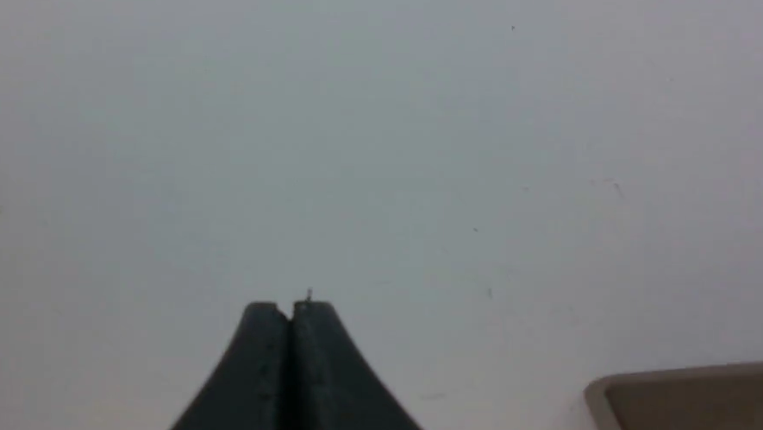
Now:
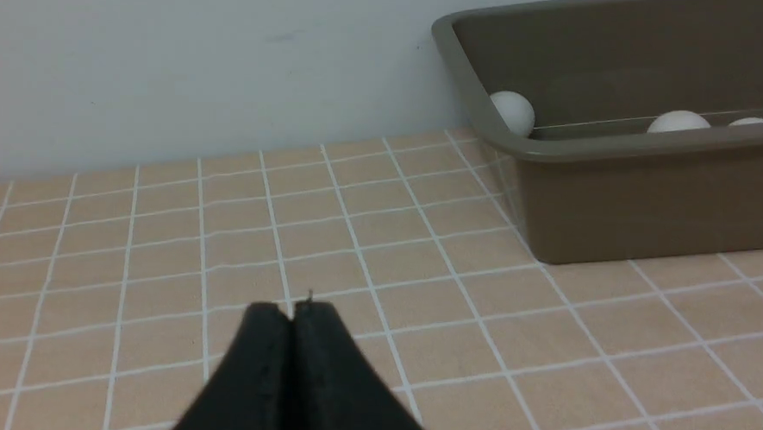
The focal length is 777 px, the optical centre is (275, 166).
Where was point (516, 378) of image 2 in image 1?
out of view
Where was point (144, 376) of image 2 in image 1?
out of view
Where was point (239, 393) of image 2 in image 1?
on the gripper
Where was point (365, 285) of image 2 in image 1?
out of view
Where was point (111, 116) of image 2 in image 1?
out of view
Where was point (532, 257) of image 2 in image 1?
out of view
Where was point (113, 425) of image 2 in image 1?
out of view
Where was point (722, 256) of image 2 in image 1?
out of view
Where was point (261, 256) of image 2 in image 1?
out of view
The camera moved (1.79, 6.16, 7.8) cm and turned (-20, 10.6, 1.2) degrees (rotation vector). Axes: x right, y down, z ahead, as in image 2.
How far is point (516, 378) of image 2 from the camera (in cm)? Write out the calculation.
In image 1: out of view, so can't triangulate
Estimated depth ≈ 35.6 cm
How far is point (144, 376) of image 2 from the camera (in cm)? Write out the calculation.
In image 1: out of view, so can't triangulate
Estimated depth ≈ 38.0 cm
